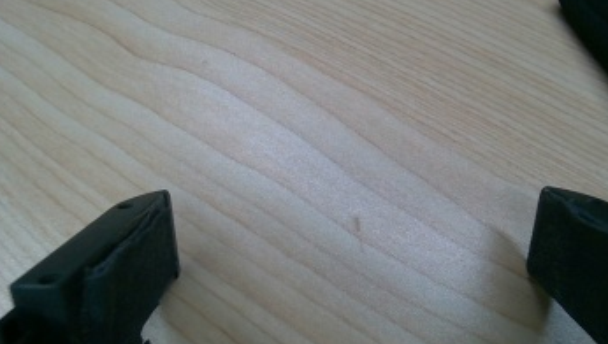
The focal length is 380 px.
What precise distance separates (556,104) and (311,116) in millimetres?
79

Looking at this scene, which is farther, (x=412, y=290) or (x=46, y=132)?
(x=46, y=132)

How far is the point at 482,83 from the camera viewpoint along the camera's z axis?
0.124m

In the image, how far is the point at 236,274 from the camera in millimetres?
97

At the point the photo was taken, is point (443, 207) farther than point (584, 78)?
No

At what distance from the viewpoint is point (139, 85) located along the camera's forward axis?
0.421 ft

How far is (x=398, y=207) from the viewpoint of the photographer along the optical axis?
0.104 metres

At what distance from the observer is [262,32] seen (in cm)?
13.8

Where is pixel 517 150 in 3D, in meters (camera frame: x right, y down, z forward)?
(0.064, -0.007, 0.112)

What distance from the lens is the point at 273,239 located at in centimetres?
10.2

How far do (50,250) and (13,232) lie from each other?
0.044 feet

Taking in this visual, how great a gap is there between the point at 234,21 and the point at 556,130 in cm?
11.5

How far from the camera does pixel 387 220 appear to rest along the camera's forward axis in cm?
10.3

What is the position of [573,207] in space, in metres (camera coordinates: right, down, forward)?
(0.051, 0.007, 0.070)

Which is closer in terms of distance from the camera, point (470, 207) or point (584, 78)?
point (470, 207)

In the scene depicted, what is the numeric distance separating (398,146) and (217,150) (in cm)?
5.4

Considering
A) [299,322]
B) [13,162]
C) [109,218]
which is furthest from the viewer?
[13,162]

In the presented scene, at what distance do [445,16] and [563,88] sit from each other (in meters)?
0.048

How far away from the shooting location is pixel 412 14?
141 millimetres

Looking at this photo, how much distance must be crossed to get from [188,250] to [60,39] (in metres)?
0.096

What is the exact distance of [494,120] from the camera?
11.7cm

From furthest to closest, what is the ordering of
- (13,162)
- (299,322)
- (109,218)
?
(13,162) → (299,322) → (109,218)

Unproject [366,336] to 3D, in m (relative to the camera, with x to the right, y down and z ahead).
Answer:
(0.015, 0.039, 0.089)
